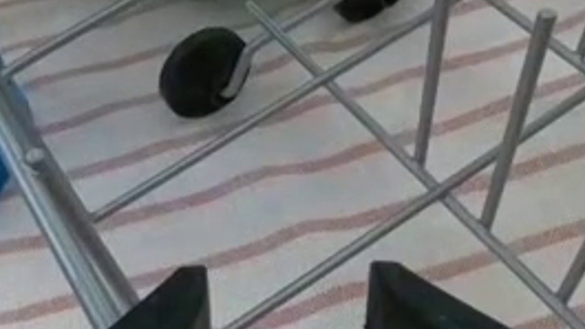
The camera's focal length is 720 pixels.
the spot at pixel (x=153, y=18) → the spot at pixel (x=363, y=67) length (millimeters): 115
depth at the spot at pixel (x=96, y=93) (millimeters): 345
camera range to the spot at pixel (x=522, y=157) (millimeters): 303
the spot at pixel (x=96, y=93) → the spot at pixel (x=73, y=144) length (millimeters): 31
the spot at pixel (x=422, y=171) camera range (millimeters): 260
